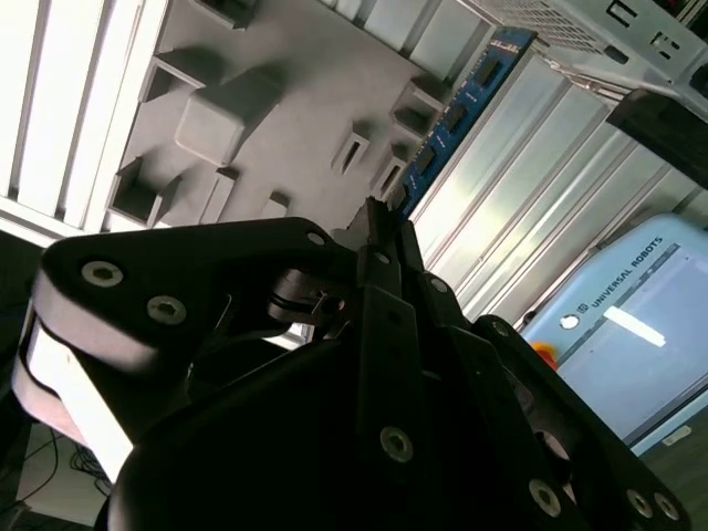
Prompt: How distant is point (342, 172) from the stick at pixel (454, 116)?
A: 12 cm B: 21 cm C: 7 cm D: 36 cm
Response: B

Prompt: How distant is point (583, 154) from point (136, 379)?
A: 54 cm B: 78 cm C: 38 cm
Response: C

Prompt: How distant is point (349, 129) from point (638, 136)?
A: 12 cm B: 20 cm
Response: B

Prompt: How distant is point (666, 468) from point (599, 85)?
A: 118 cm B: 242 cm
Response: B

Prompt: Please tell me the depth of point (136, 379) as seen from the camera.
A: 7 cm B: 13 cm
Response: A

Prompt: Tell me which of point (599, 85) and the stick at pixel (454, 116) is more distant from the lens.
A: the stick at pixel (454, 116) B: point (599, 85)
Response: B

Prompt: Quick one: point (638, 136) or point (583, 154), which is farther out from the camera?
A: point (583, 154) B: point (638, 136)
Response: A

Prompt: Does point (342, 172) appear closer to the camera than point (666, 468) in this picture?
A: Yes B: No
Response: A

